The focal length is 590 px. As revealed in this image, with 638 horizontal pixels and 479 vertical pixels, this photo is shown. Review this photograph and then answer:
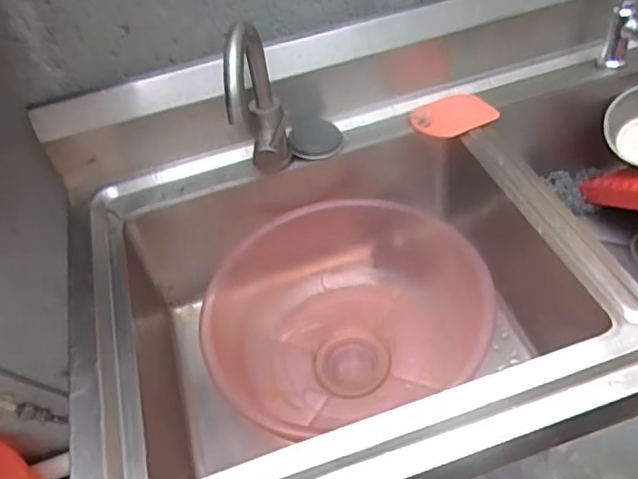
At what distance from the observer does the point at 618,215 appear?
97.4 cm

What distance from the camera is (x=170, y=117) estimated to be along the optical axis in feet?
2.867

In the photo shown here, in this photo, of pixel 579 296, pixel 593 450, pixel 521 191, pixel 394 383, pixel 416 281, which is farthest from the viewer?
pixel 593 450

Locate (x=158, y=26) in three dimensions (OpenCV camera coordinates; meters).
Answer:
(-0.223, -0.296, 0.823)

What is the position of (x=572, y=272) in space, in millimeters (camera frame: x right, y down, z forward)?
(286, 38, 671)

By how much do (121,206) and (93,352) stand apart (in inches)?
9.80

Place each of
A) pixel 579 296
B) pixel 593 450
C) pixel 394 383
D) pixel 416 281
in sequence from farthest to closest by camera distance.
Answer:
pixel 593 450 > pixel 416 281 > pixel 394 383 > pixel 579 296

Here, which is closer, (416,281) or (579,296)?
(579,296)

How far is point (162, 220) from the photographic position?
86.1cm

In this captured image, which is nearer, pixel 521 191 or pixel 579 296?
pixel 579 296

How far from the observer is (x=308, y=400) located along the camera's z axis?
2.770ft

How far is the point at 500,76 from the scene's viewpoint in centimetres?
93.9

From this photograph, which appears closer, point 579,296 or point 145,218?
point 579,296

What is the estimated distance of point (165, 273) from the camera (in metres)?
0.937

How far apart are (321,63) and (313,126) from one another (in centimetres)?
9.3

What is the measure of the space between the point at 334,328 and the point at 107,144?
1.433ft

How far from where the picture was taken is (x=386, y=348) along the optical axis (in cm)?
88.0

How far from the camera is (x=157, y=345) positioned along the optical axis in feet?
2.896

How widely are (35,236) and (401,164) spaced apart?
623mm

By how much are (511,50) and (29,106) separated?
762 mm

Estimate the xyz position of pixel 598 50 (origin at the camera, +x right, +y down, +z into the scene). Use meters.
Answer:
(0.438, -0.296, 0.931)

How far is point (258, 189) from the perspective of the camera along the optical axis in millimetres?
895

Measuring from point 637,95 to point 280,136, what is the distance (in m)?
0.620
